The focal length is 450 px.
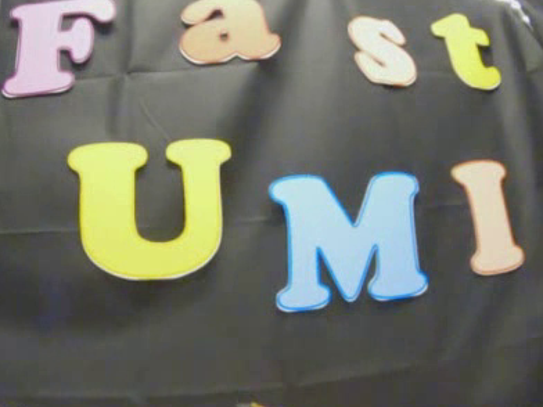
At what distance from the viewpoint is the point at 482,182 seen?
100.1cm

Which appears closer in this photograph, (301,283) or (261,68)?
(301,283)

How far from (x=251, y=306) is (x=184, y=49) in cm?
64.1

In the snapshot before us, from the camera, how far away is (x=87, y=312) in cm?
74.7

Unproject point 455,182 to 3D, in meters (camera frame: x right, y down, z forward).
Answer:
(0.440, -0.059, 0.986)

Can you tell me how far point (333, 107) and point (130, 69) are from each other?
45.4cm

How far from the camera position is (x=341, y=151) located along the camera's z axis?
0.939m

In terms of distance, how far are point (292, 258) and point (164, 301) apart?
26.3 centimetres

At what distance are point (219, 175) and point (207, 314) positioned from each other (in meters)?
0.306

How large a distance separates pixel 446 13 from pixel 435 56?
22.8 cm

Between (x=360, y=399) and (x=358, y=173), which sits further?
(x=358, y=173)

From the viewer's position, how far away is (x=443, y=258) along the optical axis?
3.033ft

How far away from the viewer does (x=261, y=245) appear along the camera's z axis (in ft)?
2.794

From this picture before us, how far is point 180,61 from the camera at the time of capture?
3.021 ft

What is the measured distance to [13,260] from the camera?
742 mm

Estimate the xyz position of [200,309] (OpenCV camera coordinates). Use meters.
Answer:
(-0.127, 0.224, 0.797)

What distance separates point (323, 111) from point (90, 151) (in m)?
0.505

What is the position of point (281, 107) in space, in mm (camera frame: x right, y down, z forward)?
(30, -232, 939)

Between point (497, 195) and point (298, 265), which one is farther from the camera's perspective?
point (497, 195)

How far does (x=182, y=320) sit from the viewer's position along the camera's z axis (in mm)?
784

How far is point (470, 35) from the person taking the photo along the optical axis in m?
1.160
